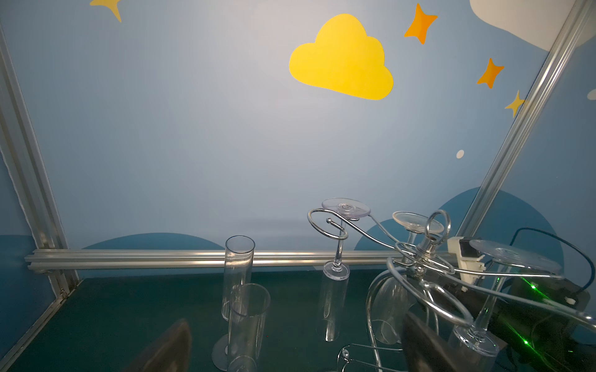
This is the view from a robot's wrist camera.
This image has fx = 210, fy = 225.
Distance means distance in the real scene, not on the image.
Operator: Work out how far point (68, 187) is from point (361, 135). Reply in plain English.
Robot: About 66.0cm, straight-line.
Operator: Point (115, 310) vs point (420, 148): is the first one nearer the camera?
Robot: Yes.
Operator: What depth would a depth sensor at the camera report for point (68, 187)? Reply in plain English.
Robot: Its depth is about 43.2cm.
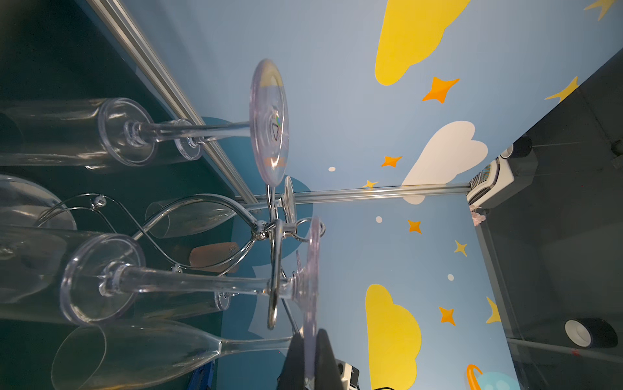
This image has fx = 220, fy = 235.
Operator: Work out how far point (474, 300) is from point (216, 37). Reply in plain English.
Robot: About 99.4cm, straight-line.
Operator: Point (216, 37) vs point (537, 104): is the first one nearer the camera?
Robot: Yes.
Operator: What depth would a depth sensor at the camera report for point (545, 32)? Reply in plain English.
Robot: Its depth is about 37.7cm.
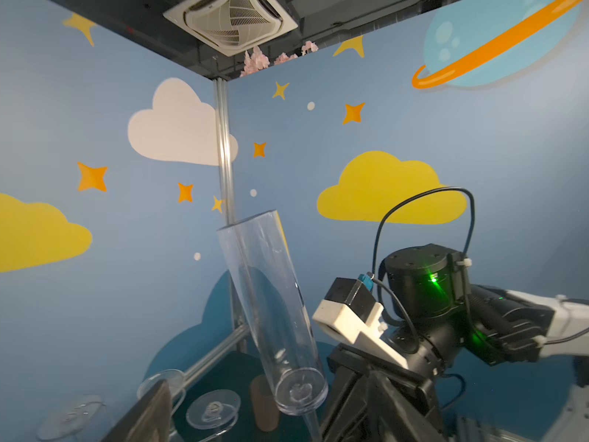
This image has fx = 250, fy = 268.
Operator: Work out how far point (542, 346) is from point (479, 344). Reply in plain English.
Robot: About 4.7cm, straight-line.
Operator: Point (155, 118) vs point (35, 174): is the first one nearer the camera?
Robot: No.
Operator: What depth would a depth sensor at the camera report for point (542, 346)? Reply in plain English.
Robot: Its depth is about 25.2cm.
